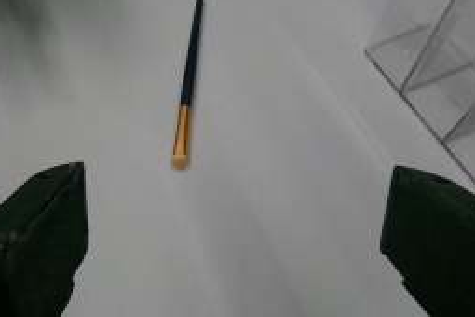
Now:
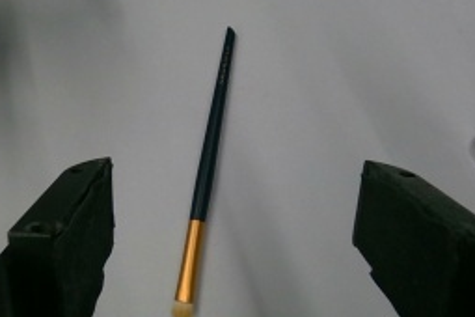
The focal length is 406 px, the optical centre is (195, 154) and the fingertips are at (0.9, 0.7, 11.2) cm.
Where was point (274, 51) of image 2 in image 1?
[232, 9]
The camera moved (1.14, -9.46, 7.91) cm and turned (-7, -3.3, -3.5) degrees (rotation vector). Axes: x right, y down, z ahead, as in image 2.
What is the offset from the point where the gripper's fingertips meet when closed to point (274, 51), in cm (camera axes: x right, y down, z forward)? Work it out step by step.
Match in image 1: (232, 9)
Lens distortion: small
With the camera's turn undone = (232, 9) rotated by (7, 3.3, 3.5) degrees = (269, -48)
Parallax in y = -48 - 51 = -99 px
Pixels from centre = -48 - 154 = -202 px
Depth = (focal length * move down - pixels from centre * move ahead) / parallax = (406 * (-9.46) - (-202) * 7.91) / (-99) = (-3840.76 - (-1597.82)) / (-99) = -2242.94 / (-99) = 22.7 cm
Right of the camera = (x - centre x) * depth / focal length = (274 - 195) * 22.7 / 406 = 4.4 cm
Down from the camera = (y - centre y) * depth / focal length = (51 - 154) * 22.7 / 406 = -5.8 cm
Offset = (right, down, depth) - fingertips = (4.4, -5.8, 22.7) - (0.9, 0.7, 11.2) = (3.5, -6.5, 11.5) cm
Between the fingers? no
